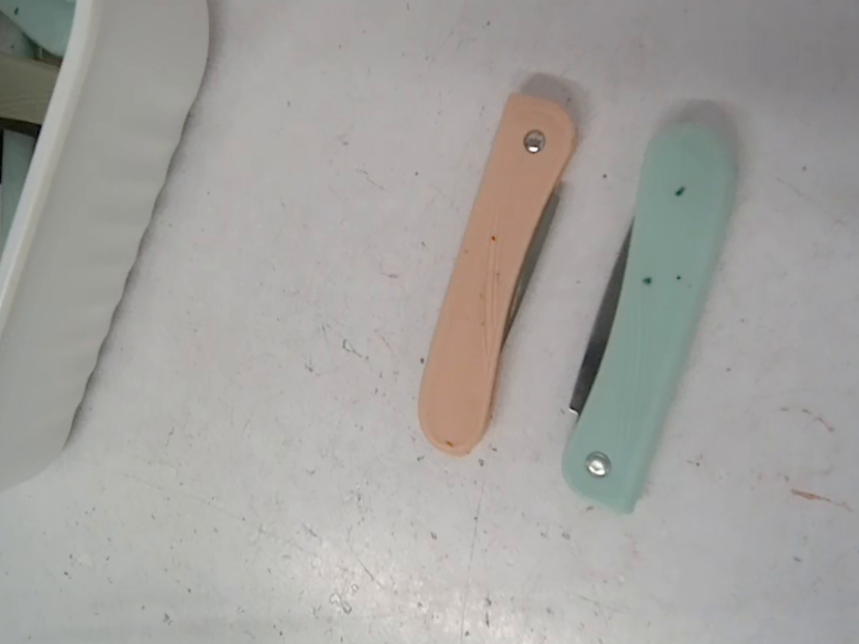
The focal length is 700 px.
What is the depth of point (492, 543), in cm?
21.6
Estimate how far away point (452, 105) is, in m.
0.209
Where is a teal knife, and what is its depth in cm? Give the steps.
Position in the image: (661, 279)
Edges: (604, 300), (695, 328)
Span in pixels = √((695 − 604)² + (328 − 300)²) = 95 px
Actual span ≈ 2.4 cm
Distance = focal length × actual span / span in pixels = 700 × 2.4 / 95 = 17.7 cm
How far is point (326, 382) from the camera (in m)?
0.237
